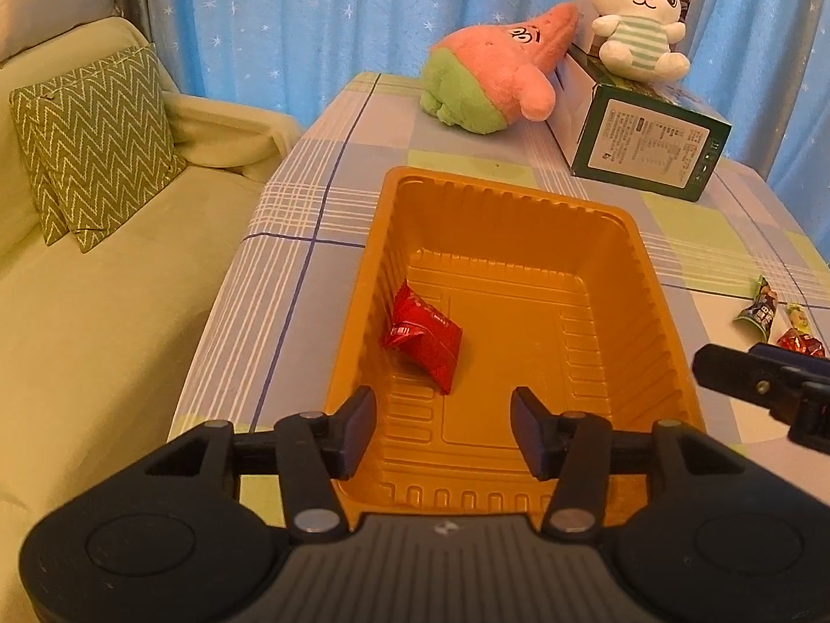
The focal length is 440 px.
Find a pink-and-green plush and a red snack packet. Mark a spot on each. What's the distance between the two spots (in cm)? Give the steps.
Pink-and-green plush: at (492, 78), depth ≈ 48.4 cm
Red snack packet: at (425, 338), depth ≈ 26.8 cm
Difference in the image plane ≈ 29.4 cm
Depth difference = 48.4 − 26.8 = 21.6 cm
Straight-line distance = √(difference in the image plane² + depth difference²) = √(29.4² + 21.6²) = 36.5 cm
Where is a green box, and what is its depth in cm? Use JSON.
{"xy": [644, 145], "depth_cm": 47.9}
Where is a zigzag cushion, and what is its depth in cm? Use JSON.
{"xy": [95, 142], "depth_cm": 67.8}
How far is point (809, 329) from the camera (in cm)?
38.6
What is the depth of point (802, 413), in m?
0.11
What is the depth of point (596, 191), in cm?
49.9
